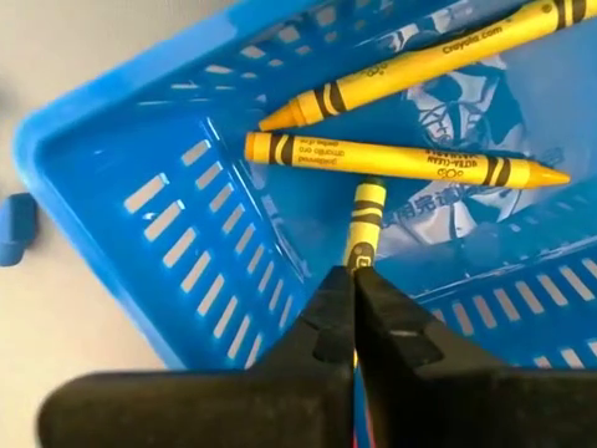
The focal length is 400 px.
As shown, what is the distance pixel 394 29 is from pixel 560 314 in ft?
0.304

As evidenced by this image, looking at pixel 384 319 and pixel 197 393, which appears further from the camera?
pixel 384 319

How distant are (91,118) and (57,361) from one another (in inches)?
5.21

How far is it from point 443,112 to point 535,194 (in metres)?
0.040

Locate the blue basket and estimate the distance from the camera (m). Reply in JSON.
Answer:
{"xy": [141, 237], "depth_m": 0.080}

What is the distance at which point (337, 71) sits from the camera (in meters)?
0.109

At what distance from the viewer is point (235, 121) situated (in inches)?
4.50

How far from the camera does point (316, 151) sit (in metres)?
0.109

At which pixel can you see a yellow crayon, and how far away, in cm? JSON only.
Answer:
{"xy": [363, 224], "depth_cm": 11.2}

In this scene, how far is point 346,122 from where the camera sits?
0.115 m

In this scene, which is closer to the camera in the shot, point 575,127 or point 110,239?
point 110,239

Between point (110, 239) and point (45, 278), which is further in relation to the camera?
point (45, 278)

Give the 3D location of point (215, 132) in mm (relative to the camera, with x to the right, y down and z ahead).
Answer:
(-23, -26, 115)

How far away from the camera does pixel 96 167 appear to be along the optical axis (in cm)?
7.3

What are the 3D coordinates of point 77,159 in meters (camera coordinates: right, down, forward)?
(-0.038, -0.011, 0.070)

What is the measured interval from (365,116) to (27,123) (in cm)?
8.0

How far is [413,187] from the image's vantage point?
12.2 centimetres

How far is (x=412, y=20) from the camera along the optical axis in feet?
0.334

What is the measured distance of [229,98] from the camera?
108 millimetres
